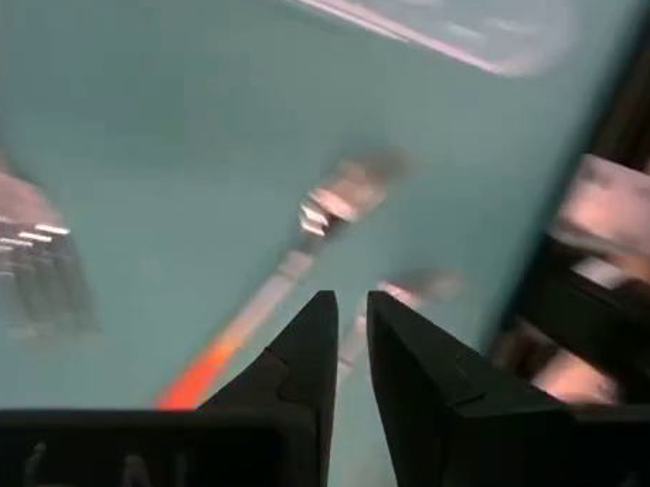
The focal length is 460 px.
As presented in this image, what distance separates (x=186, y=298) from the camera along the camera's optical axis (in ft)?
0.698

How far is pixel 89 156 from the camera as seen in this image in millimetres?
171

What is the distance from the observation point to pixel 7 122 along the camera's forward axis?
0.509ft

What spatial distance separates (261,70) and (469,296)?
0.189 metres

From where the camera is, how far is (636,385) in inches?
8.16

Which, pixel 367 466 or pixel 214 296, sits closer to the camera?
pixel 214 296

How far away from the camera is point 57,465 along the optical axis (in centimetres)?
3.4

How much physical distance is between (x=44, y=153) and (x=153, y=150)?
3.8cm

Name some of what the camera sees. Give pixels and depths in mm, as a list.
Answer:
- red-orange-handled fork (278,296): 233 mm

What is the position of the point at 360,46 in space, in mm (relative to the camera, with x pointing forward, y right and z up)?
(195, 15, 84)

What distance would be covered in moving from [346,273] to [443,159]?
7.8cm

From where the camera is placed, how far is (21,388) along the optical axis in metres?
0.199

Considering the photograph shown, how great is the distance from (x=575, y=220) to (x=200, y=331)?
22.8 centimetres

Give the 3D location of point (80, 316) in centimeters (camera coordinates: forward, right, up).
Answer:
(19.6, -10.5, -3.1)

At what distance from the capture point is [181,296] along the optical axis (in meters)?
0.212

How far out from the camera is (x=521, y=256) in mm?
287

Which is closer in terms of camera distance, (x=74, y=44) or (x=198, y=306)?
(x=74, y=44)

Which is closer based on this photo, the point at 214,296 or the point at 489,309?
the point at 214,296
